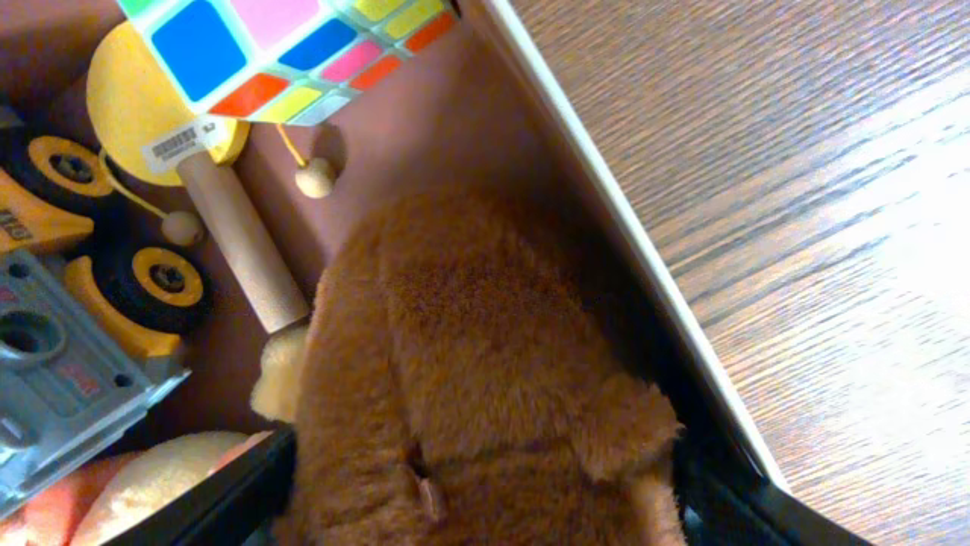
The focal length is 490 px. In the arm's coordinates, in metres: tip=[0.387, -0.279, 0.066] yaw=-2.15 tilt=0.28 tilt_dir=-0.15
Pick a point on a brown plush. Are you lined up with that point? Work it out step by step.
Brown plush: pixel (487, 437)
Where the gripper would land: (481, 448)
Offset right in the picture ≈ 0.003 m
Offset up in the picture ≈ 0.012 m
Picture right, in the arm's axes = (cos(yaw), sin(yaw)) = (cos(-2.15), sin(-2.15)) = (-0.547, -0.837)
Picture up, in the arm's axes = (-sin(yaw), cos(yaw)) = (0.837, -0.547)
Move = offset right · picture right + offset up · picture up = 0.003 · (-0.547, -0.837) + 0.012 · (0.837, -0.547) = (0.008, -0.009) m
Goal = tip + move = (0.387, -0.279) + (0.008, -0.009) = (0.395, -0.288) m
Distance to move = √(0.008² + (-0.009)²) = 0.012 m
Lined up (within 0.02 m)? 0.012 < 0.02, so yes
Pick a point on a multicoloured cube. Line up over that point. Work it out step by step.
Multicoloured cube: pixel (270, 61)
Where the gripper would land: (481, 448)
Offset right in the picture ≈ -0.045 m
Offset up in the picture ≈ 0.074 m
Picture right, in the arm's axes = (cos(yaw), sin(yaw)) = (cos(-2.15), sin(-2.15)) = (-0.547, -0.837)
Picture up, in the arm's axes = (-sin(yaw), cos(yaw)) = (0.837, -0.547)
Move = offset right · picture right + offset up · picture up = -0.045 · (-0.547, -0.837) + 0.074 · (0.837, -0.547) = (0.087, -0.003) m
Goal = tip + move = (0.387, -0.279) + (0.087, -0.003) = (0.474, -0.282) m
Distance to move = √(0.087² + (-0.003)²) = 0.087 m
Already lined up (within 0.02 m)? 0.087 ≥ 0.02, so no
